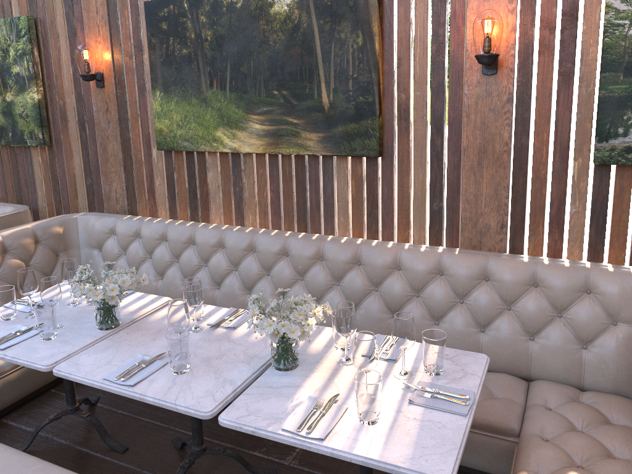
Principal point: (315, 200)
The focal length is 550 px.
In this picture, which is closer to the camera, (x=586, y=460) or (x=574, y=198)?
(x=586, y=460)

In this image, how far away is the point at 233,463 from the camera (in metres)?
2.62

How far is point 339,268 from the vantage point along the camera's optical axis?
10.4 feet

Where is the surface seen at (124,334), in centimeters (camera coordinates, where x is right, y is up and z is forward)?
(-87, -62, 250)

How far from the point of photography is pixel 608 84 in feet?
8.41

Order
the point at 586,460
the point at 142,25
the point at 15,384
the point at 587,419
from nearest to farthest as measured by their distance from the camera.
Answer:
the point at 586,460 → the point at 587,419 → the point at 15,384 → the point at 142,25

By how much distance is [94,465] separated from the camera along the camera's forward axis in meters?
2.64

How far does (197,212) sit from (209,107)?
779 millimetres

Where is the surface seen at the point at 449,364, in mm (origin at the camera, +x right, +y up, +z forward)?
(527, -648, 2153)

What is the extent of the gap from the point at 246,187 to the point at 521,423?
7.02ft

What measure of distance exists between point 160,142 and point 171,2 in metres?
0.93

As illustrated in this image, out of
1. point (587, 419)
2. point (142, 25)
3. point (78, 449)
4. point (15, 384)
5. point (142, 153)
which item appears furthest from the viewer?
point (142, 153)

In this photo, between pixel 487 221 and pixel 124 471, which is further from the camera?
pixel 487 221

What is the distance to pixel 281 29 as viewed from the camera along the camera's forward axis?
3236 mm

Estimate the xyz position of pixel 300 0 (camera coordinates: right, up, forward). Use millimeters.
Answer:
(-91, 1148, 3148)

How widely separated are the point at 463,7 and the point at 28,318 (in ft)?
8.89

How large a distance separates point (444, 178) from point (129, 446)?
2.18 m

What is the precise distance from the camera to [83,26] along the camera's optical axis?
4.00m

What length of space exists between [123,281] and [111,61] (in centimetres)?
210

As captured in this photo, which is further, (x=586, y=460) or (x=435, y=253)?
(x=435, y=253)

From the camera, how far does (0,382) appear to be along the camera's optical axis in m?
3.00

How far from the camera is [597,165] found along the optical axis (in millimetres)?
2712

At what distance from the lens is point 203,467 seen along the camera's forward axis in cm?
260
